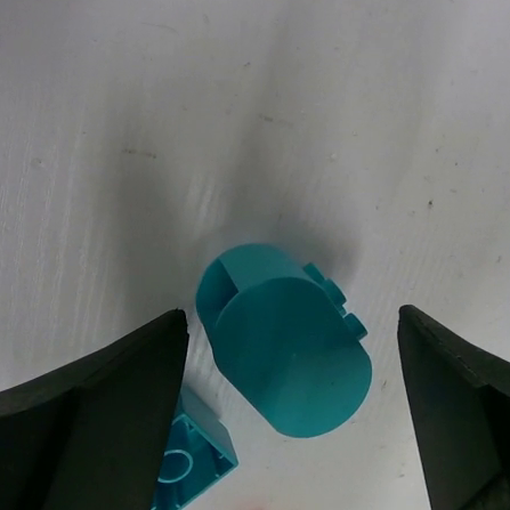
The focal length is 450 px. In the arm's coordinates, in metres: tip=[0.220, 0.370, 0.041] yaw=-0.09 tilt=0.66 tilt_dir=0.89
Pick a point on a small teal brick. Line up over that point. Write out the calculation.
Small teal brick: pixel (187, 468)
Where the gripper would land: (292, 318)
Gap right in the picture ~ -0.039 m
Gap up in the picture ~ -0.044 m
Picture right, in the arm's axes = (cos(yaw), sin(yaw)) = (cos(-0.09), sin(-0.09)) = (0.996, -0.090)
Picture up, in the arm's axes = (-sin(yaw), cos(yaw)) = (0.090, 0.996)
Move = gap right * picture right + gap up * picture up = -0.039 * (0.996, -0.090) + (-0.044) * (0.090, 0.996) = (-0.043, -0.040) m
New position = tip + move = (0.220, 0.370) + (-0.043, -0.040) = (0.177, 0.330) m
Distance to move = sqrt((-0.043)**2 + (-0.040)**2) = 0.059 m
Lined up before moving (within 0.02 m)? 0.059 >= 0.02, so no
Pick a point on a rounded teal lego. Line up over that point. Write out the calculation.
Rounded teal lego: pixel (283, 354)
Where the gripper would land: (292, 318)
Gap right in the picture ~ -0.009 m
Gap up in the picture ~ -0.003 m
Picture right, in the arm's axes = (cos(yaw), sin(yaw)) = (cos(-0.09), sin(-0.09)) = (0.996, -0.090)
Picture up, in the arm's axes = (-sin(yaw), cos(yaw)) = (0.090, 0.996)
Move = gap right * picture right + gap up * picture up = -0.009 * (0.996, -0.090) + (-0.003) * (0.090, 0.996) = (-0.009, -0.002) m
New position = tip + move = (0.220, 0.370) + (-0.009, -0.002) = (0.211, 0.368) m
Distance to move = sqrt((-0.009)**2 + (-0.002)**2) = 0.009 m
Lined up before moving (within 0.02 m)? 0.009 < 0.02, so yes
